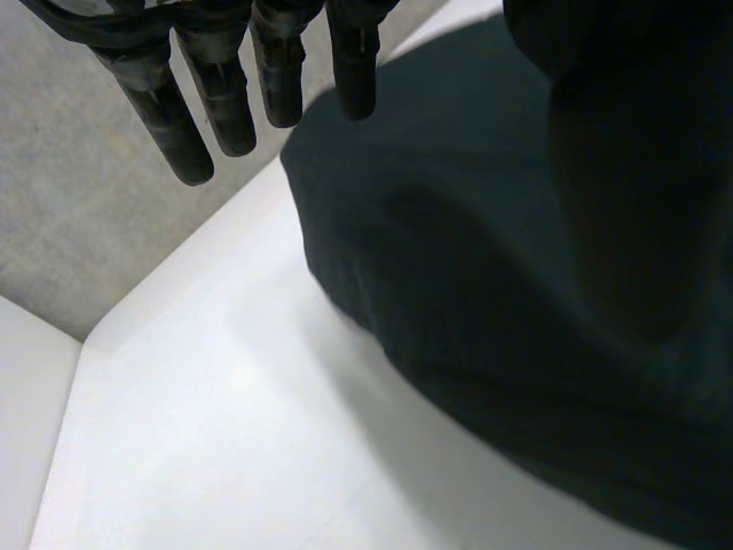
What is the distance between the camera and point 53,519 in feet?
1.269

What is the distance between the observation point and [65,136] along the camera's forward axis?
0.562 m

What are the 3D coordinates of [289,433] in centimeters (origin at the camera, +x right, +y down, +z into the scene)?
(-5.1, 10.1, 29.3)

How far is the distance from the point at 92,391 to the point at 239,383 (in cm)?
26.0

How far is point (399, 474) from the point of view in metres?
0.229

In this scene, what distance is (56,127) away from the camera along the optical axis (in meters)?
0.555

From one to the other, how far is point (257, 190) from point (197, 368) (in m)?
0.289

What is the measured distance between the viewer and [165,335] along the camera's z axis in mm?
491

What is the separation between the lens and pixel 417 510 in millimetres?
212

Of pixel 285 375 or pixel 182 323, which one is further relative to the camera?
pixel 182 323

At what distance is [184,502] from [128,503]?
74 mm

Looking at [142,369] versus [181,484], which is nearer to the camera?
[181,484]

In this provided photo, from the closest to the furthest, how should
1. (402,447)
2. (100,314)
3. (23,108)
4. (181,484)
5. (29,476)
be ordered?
1. (402,447)
2. (181,484)
3. (29,476)
4. (23,108)
5. (100,314)

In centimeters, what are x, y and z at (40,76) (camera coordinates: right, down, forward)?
(-38.8, -24.1, 52.9)

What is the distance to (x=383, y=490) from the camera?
0.750ft

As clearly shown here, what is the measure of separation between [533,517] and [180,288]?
18.89 inches

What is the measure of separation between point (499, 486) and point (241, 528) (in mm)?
163

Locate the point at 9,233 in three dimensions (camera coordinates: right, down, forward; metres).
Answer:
(-0.465, -0.059, 0.579)

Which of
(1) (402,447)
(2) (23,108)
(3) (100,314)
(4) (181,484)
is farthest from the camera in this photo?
(3) (100,314)

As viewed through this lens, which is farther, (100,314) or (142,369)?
(100,314)

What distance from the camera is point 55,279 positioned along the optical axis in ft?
2.044

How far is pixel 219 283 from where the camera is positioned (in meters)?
0.496

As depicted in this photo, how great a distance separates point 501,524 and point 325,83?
62.8cm
